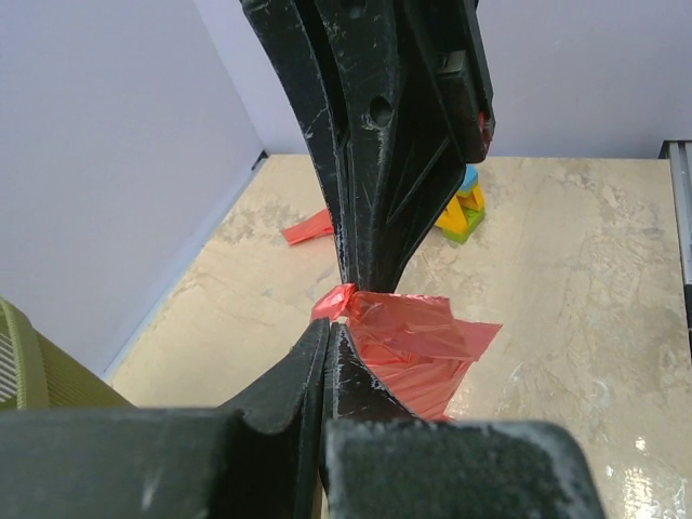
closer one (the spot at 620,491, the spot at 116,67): The spot at 620,491
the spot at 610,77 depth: 22.9 inches
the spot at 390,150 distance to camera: 5.6 inches
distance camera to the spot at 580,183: 24.4 inches
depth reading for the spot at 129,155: 25.4 inches
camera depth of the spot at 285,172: 32.9 inches
